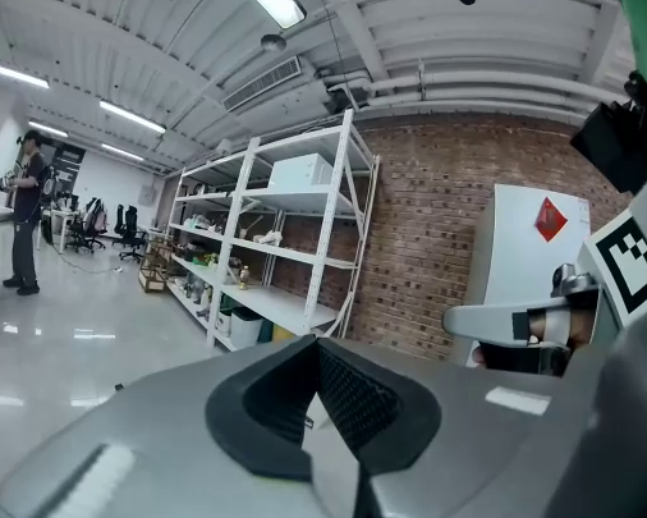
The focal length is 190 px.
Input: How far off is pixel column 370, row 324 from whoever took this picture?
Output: Roughly 151.9 cm
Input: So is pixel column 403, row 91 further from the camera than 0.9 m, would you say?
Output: Yes
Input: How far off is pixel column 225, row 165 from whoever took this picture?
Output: Roughly 192.4 cm
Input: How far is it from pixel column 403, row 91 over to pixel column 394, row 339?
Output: Roughly 208.5 cm
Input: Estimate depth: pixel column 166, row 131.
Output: Roughly 256.4 cm
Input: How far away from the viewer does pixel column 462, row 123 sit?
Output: Roughly 123.3 cm
